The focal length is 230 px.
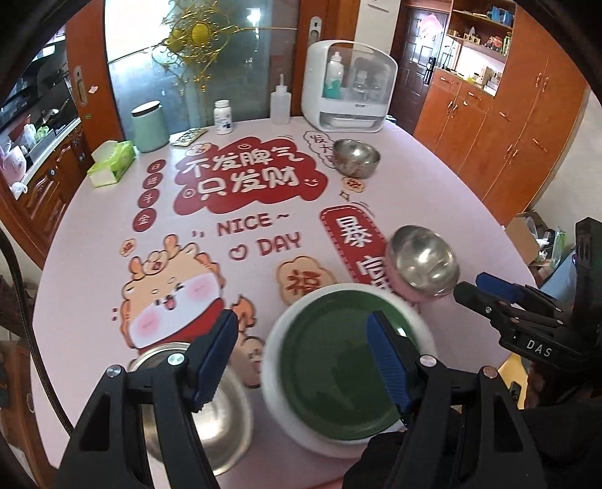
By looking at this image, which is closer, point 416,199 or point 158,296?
point 158,296

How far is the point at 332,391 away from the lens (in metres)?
0.21

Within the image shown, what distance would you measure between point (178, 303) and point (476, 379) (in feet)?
1.09

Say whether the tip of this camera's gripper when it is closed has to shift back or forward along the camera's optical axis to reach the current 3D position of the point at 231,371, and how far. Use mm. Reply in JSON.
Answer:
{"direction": "forward", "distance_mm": 75}

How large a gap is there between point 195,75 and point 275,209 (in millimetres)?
556

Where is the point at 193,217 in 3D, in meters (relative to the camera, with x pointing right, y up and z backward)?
(-0.192, 0.068, -0.385)

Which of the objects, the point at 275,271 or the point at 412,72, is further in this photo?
the point at 412,72

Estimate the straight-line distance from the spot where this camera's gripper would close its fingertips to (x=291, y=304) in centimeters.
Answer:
18.0

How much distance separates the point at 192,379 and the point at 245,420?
0.526 feet

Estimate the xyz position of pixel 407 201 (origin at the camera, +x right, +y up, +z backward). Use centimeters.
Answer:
(24.0, 12.1, -46.6)

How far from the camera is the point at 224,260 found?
33.9 cm

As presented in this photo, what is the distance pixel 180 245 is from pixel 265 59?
0.64 meters

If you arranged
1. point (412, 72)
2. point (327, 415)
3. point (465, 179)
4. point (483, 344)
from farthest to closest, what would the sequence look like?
point (412, 72) > point (465, 179) > point (483, 344) > point (327, 415)

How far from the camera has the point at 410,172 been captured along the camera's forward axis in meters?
0.55

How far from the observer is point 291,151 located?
0.54 metres

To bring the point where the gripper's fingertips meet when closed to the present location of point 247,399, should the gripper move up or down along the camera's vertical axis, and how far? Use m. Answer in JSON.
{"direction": "down", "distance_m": 0.106}

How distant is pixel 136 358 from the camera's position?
23.3 cm

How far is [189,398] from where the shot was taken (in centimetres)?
6.1

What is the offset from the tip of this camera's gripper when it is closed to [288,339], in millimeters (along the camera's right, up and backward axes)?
(-11, -54, -102)

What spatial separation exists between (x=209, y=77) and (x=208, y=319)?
70.0cm

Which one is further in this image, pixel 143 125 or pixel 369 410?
pixel 143 125

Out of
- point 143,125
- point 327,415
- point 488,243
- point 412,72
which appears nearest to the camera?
point 327,415

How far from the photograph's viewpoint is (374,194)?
0.47 meters

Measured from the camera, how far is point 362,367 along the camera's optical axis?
23.0cm

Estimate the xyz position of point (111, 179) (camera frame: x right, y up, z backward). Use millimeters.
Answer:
(-487, 195, -427)

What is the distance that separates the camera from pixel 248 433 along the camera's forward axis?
0.559ft

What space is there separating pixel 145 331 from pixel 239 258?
182mm
